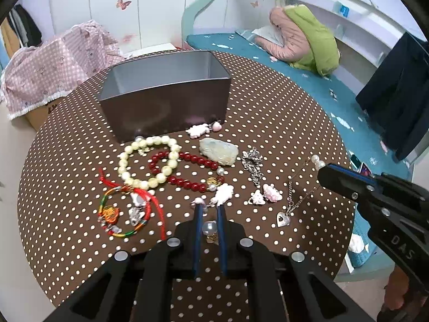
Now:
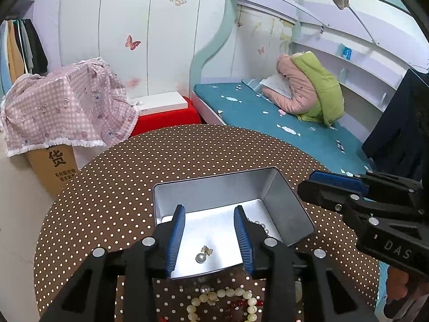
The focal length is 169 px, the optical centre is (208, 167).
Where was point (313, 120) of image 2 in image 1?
[305, 68]
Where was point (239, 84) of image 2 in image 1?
[232, 34]
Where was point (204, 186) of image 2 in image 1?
[149, 65]
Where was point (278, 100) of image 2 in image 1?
[270, 47]
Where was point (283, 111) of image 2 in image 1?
[274, 57]
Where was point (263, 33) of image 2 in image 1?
out of view
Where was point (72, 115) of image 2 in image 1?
[68, 69]
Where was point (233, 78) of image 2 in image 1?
[226, 29]
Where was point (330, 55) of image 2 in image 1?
[327, 11]
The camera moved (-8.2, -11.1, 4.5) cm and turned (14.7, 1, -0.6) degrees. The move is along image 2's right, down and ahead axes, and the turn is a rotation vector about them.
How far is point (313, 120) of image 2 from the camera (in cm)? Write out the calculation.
In image 1: (305, 68)
Lens distortion: too large to triangulate
Depth ≈ 111.5 cm
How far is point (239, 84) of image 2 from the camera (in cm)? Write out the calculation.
In image 1: (232, 34)
Lens distortion: too large to triangulate
Depth ≈ 151.5 cm
